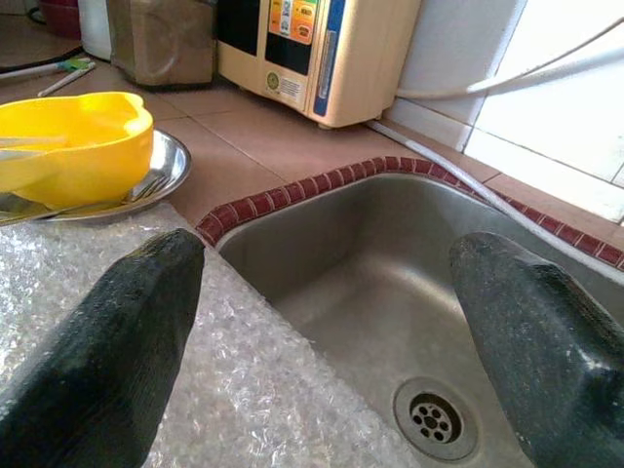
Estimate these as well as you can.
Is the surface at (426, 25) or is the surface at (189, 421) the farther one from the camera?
surface at (426, 25)
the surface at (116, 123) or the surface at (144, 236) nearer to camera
surface at (144, 236)
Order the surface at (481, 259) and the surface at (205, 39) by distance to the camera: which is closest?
surface at (481, 259)
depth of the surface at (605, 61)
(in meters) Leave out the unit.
0.387
